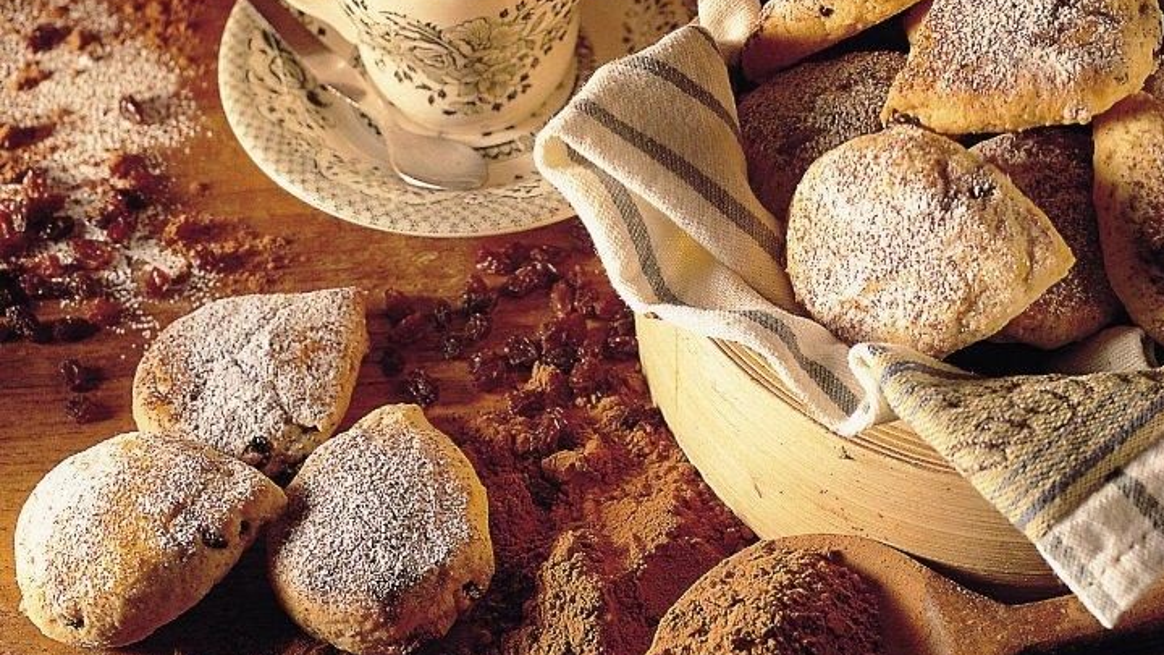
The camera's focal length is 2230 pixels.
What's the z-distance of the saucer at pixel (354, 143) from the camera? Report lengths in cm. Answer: Looks like 74.3 centimetres.
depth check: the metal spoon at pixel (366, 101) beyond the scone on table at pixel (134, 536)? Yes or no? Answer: Yes
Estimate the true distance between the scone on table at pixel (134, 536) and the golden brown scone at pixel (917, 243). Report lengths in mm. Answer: About 234 millimetres apart.
